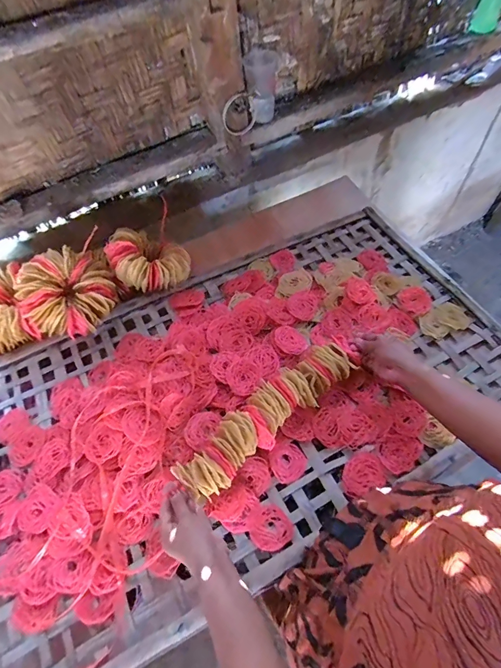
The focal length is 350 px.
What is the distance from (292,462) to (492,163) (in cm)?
144.5

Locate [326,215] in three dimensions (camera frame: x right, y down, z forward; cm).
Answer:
(20.2, -31.5, 93.6)

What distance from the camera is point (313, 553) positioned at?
467 mm

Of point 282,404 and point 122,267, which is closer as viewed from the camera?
point 282,404

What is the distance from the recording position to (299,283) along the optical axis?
0.764m

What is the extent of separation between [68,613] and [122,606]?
8.0cm

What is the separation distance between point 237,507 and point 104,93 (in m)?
0.868

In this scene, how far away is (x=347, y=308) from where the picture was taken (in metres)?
0.738

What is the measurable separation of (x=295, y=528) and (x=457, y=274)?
141.3 centimetres

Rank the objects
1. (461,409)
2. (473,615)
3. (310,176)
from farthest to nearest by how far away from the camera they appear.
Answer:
1. (310,176)
2. (461,409)
3. (473,615)

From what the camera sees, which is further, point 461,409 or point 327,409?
point 327,409

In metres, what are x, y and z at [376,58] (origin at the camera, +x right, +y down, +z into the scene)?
(0.337, -0.736, 0.944)

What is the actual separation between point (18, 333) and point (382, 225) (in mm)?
845

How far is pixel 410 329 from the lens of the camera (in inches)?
28.51

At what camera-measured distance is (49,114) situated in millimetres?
750

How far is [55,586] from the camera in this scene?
20.72 inches

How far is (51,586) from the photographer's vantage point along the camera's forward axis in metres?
0.526

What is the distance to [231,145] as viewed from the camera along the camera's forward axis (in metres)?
0.918

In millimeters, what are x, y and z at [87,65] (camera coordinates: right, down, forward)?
(-326, -536, 704)

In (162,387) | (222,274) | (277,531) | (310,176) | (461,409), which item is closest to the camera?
(461,409)

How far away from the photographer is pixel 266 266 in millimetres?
827

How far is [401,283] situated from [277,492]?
50.9cm

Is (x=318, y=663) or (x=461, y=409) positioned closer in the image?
(x=318, y=663)
